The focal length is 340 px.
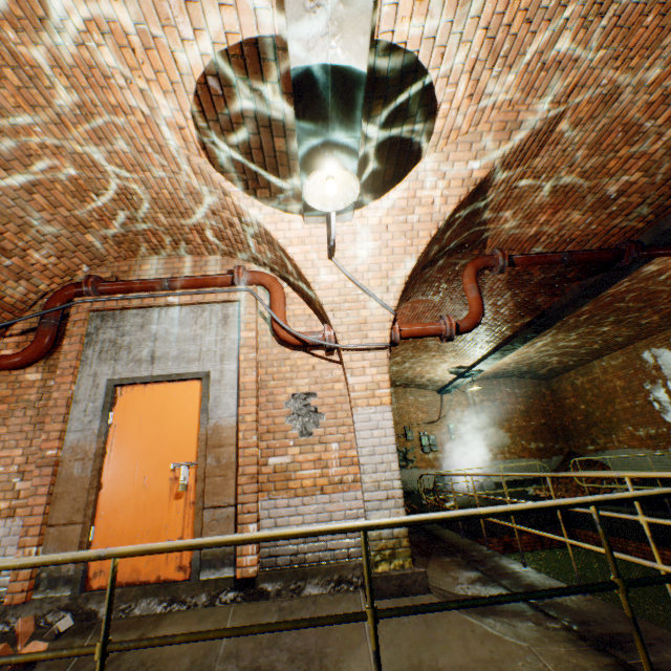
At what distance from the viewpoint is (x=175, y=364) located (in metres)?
4.28

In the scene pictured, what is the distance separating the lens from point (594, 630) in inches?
122

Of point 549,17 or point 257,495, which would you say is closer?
point 549,17

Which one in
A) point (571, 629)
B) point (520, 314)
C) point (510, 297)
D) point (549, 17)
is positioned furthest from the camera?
point (520, 314)

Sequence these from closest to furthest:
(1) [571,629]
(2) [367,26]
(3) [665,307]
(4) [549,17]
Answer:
(2) [367,26]
(4) [549,17]
(1) [571,629]
(3) [665,307]

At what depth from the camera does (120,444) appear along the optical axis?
393cm

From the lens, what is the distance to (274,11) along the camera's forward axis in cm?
224

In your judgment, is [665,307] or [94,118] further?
[665,307]

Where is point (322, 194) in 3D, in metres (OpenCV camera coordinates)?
(-0.12, -1.27, 3.03)

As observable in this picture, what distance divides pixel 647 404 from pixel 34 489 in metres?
14.4

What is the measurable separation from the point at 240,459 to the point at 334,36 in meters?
3.90

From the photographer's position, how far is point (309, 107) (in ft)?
8.84

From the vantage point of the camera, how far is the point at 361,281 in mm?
4223

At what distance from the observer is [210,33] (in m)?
2.41

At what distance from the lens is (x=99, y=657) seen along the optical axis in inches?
59.5

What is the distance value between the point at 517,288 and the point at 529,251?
1240 millimetres

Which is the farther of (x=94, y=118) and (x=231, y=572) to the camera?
(x=231, y=572)

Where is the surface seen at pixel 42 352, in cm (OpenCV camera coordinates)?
(-373, 22, 427)

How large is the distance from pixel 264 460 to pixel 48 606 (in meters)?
2.41

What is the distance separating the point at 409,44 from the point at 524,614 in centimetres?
515

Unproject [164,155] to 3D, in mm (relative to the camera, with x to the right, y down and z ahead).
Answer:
(-1756, -1842, 3438)

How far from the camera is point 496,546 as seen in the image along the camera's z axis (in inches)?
409

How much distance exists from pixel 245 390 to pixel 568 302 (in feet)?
21.3
